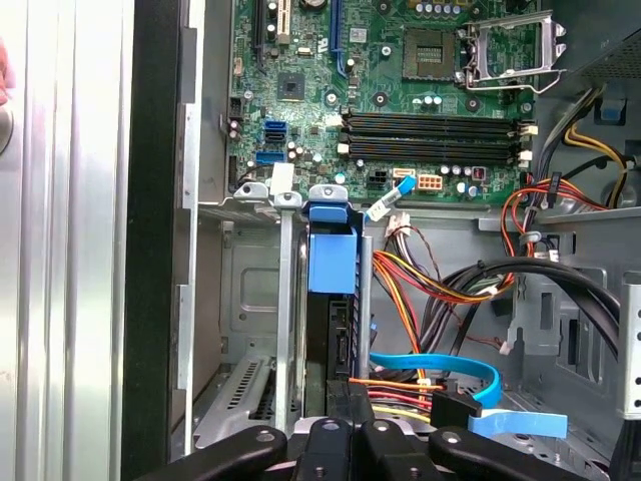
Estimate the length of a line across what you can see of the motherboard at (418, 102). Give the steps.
Actual size: about 24.6 cm
Edge pixels: (229, 102), (533, 102)
Apparent size = 533 - 229 = 304 px
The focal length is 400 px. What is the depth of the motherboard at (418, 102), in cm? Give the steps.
Distance = focal length * actual size / apparent size = 400 * 24.6 / 304 = 32.4 cm
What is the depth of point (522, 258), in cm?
26.4
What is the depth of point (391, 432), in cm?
10.7
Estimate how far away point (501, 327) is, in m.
0.338
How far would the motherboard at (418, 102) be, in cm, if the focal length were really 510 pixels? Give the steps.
Distance = focal length * actual size / apparent size = 510 * 24.6 / 304 = 41.3 cm
